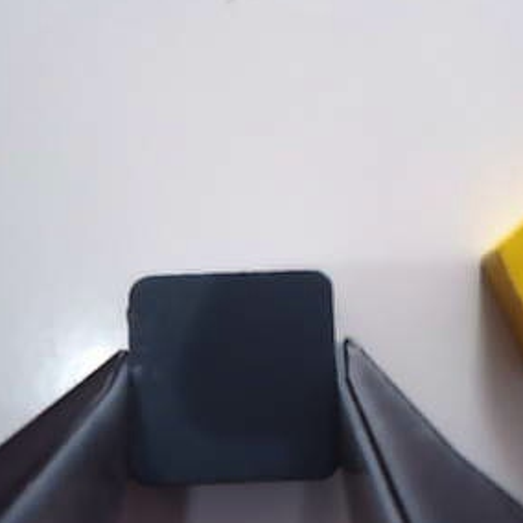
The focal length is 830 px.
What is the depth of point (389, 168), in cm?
14.8
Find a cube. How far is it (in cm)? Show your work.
Location: (231, 376)
Opposite edges: (229, 273), (236, 483)
Size in pixels = sqrt((236 - 229)^2 + (483 - 273)^2) = 210 px
Real size: about 3.1 cm
Distance = focal length * real size / size in pixels = 830 * 3.1 / 210 = 12.3 cm
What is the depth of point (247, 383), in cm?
12.5
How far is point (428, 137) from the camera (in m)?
0.148
